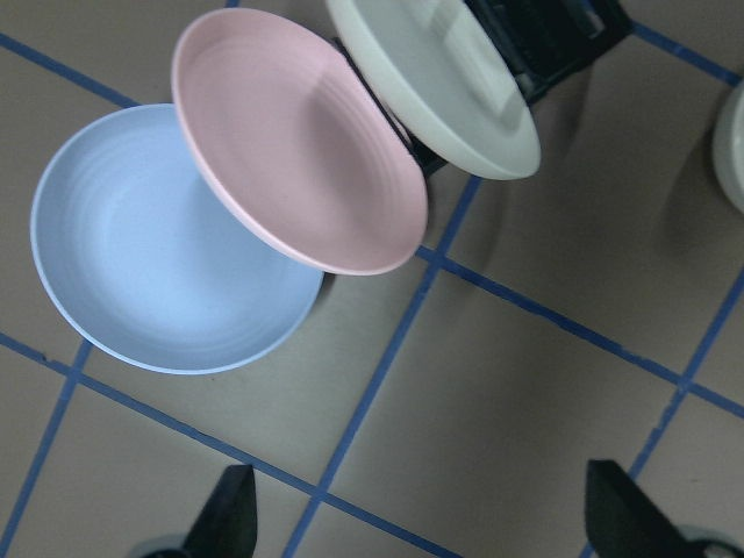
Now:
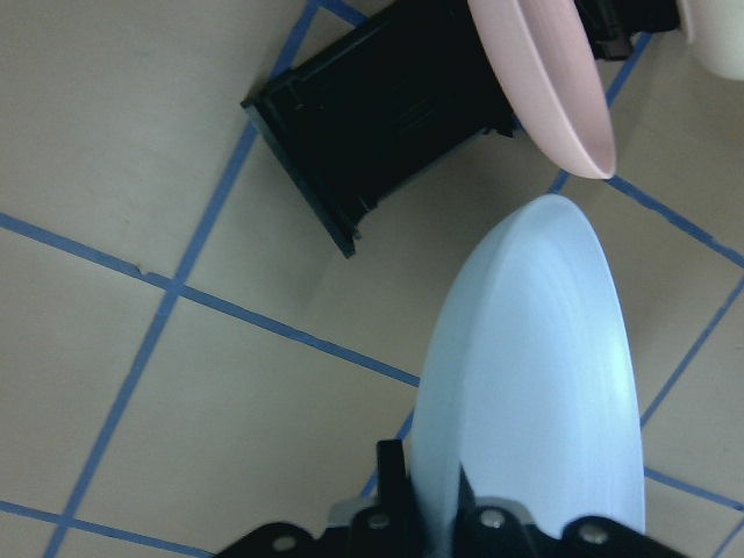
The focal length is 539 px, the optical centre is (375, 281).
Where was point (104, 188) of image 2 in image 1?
[19, 286]
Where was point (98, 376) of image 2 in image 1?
[8, 447]
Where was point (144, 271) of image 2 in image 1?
[50, 359]
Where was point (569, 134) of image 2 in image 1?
[266, 231]
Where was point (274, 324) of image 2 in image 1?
[156, 412]
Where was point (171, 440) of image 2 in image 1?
[67, 516]
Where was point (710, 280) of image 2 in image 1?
[628, 395]
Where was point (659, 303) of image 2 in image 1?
[567, 418]
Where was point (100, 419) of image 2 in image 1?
[8, 488]
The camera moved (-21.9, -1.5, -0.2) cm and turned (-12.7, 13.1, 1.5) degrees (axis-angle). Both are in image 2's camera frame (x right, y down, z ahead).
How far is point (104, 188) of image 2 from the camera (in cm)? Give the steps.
Same point in image 1: (19, 286)
Lens distortion: small
Corrected for the turn = (19, 286) rotated by (12.7, -13.1, -1.5) degrees = (-208, 166)
Shift in x = -208 - 104 = -312 px
Pixels from centre = -208 - 375 = -583 px
Depth = (focal length * move right - pixels from centre * move ahead) / shift = (539 * (-21.9) - (-583) * (-0.2)) / (-312) = (-11804.1 - 116.6) / (-312) = -11920.7 / (-312) = 38.2 cm
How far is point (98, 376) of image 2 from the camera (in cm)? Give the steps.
Same point in image 1: (8, 447)
Lens distortion: small
Corrected for the turn = (8, 447) rotated by (12.7, -13.1, -1.5) degrees = (-179, 356)
Shift in x = -179 - 98 = -277 px
Pixels from centre = -179 - 375 = -554 px
Depth = (focal length * move right - pixels from centre * move ahead) / shift = (539 * (-21.9) - (-554) * (-0.2)) / (-277) = (-11804.1 - 110.8) / (-277) = -11914.9 / (-277) = 43.0 cm
